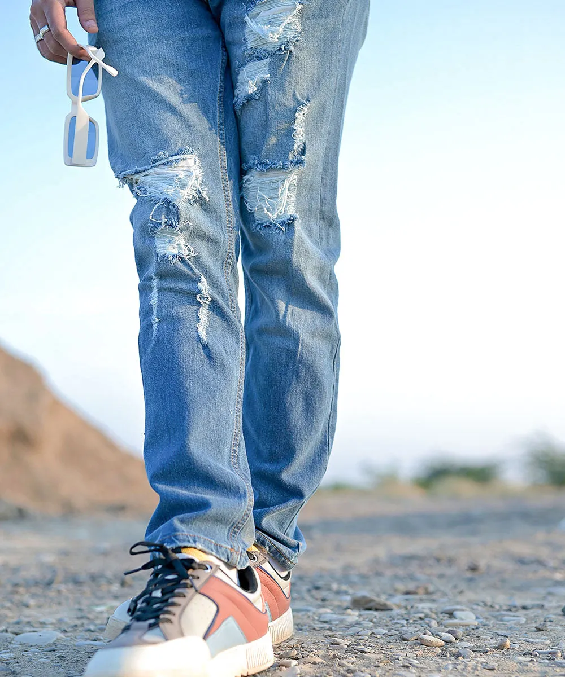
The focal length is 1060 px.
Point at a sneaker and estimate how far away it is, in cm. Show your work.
Location: (269, 592)
Endpoints: (108, 620), (290, 593)
Size in the image = √((290 − 108)² + (620 − 593)²) = 184 px
True size ≈ 22.4 cm
Distance = focal length × true size ÷ size in the image = 1060 × 22.4 ÷ 184 = 129.0 cm
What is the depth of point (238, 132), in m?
1.286
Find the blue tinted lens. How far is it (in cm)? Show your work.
Location: (88, 143)
Endpoints: (72, 117), (91, 158)
Size in the image = √((91 − 72)² + (158 − 117)²) = 45 px
True size ≈ 5.5 cm
Distance = focal length × true size ÷ size in the image = 1060 × 5.5 ÷ 45 = 129.6 cm
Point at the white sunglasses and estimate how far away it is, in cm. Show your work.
Location: (77, 115)
Endpoints: (77, 166), (90, 44)
Size in the image = √((90 − 77)² + (166 − 44)²) = 123 px
True size ≈ 14.7 cm
Distance = focal length × true size ÷ size in the image = 1060 × 14.7 ÷ 123 = 126.7 cm
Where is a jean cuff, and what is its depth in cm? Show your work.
Location: (204, 546)
Endpoints: (152, 532), (247, 559)
Size in the image = √((247 − 152)² + (559 − 532)²) = 99 px
True size ≈ 10.6 cm
Distance = focal length × true size ÷ size in the image = 1060 × 10.6 ÷ 99 = 113.5 cm
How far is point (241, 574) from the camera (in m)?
1.203
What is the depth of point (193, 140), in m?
1.223
